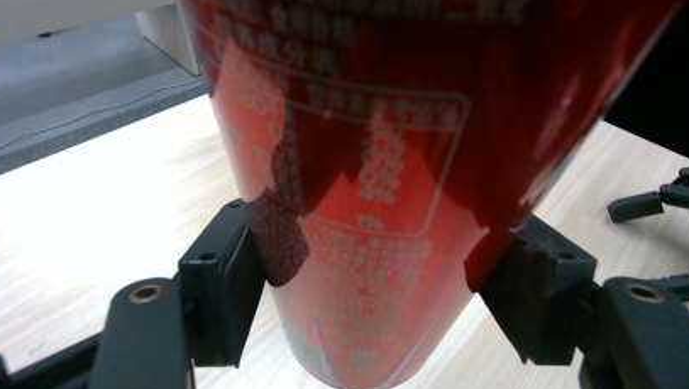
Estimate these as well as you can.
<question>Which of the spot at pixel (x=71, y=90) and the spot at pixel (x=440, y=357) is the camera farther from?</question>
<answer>spot at pixel (x=71, y=90)</answer>
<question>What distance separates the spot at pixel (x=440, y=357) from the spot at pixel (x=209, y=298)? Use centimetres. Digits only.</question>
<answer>23.9</answer>
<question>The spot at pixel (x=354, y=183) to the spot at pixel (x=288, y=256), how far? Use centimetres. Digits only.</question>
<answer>2.5</answer>
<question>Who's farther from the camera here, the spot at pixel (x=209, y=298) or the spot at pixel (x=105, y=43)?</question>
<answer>spot at pixel (x=105, y=43)</answer>
